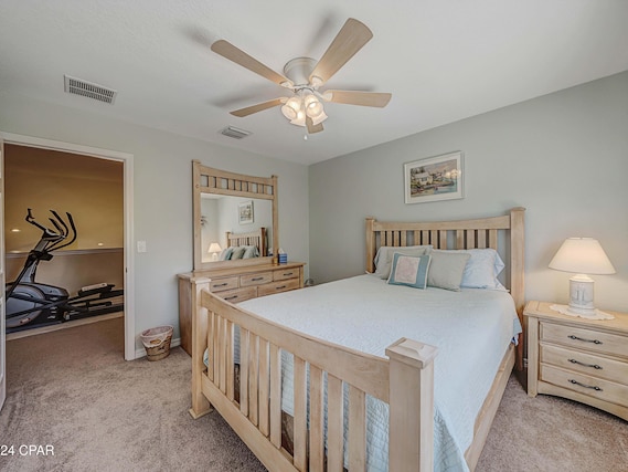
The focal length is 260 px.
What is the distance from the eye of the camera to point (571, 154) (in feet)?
6.86

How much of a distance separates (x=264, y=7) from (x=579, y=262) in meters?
2.64

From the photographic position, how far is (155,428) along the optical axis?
1796mm

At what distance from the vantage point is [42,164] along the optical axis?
441 centimetres

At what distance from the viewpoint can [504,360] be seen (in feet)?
6.30

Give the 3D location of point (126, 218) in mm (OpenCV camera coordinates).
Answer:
(-1953, -186, 2852)

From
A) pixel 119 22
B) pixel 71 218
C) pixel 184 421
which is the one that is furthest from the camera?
pixel 71 218

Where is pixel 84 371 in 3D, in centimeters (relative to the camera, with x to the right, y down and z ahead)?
(-215, 128, 258)

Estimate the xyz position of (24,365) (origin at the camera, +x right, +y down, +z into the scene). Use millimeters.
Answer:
(-2842, 1277, 2745)

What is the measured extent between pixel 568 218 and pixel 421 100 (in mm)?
1638

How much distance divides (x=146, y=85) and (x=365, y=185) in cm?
262

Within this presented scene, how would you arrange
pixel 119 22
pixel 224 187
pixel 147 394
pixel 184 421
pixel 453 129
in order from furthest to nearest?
pixel 224 187
pixel 453 129
pixel 147 394
pixel 184 421
pixel 119 22

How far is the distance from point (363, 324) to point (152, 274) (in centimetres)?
258

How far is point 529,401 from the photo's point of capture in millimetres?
1874

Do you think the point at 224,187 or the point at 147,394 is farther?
the point at 224,187

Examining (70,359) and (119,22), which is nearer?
(119,22)

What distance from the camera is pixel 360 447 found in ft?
2.76

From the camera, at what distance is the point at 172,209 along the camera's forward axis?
316 centimetres

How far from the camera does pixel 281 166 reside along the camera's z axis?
4.22 metres

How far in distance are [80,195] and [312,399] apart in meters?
6.37

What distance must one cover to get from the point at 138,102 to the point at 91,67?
49 cm

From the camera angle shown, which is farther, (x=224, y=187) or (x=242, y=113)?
(x=224, y=187)

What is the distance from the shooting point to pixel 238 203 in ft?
12.1
